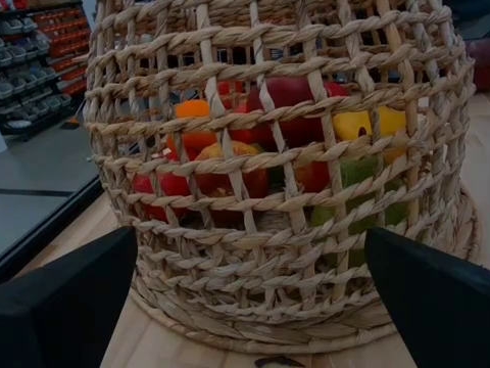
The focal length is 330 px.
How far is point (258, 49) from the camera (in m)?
0.172
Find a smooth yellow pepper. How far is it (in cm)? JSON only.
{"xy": [349, 122], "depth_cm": 19.5}
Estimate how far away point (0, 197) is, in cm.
283.6
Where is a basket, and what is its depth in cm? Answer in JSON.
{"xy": [253, 281], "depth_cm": 20.4}
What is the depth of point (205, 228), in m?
0.203
